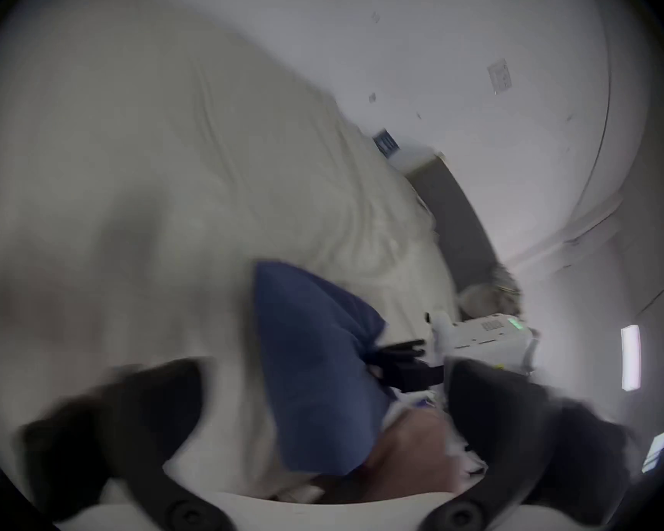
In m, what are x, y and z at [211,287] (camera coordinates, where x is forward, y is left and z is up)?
(0.145, 0.089, -0.017)

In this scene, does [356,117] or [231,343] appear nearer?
[231,343]

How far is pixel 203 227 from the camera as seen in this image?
0.503 feet

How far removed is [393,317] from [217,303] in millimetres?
340

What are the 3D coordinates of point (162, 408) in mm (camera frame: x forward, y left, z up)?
(47, 54, -48)

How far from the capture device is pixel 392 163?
4.309 ft

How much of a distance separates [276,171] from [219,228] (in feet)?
0.42

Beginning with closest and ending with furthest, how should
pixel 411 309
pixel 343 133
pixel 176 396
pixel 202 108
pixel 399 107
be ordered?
pixel 176 396, pixel 202 108, pixel 411 309, pixel 343 133, pixel 399 107

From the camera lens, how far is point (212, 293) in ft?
0.47

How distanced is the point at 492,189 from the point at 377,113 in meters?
1.40

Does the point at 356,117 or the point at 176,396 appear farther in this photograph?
the point at 356,117

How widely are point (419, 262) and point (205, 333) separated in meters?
0.72

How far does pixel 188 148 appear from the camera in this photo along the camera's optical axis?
157 millimetres

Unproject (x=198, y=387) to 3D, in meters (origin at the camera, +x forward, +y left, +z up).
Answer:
(0.073, 0.056, -0.054)

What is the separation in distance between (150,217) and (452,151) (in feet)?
5.42

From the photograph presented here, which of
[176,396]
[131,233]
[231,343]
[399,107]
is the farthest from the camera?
[399,107]

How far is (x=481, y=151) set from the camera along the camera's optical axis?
4.015 feet

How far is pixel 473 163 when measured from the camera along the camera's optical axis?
4.363 feet

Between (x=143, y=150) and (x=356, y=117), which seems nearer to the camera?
(x=143, y=150)

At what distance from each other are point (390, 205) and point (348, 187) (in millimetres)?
282

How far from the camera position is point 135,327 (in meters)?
0.09

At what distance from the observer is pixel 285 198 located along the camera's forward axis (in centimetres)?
25.4

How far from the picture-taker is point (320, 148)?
1.340ft
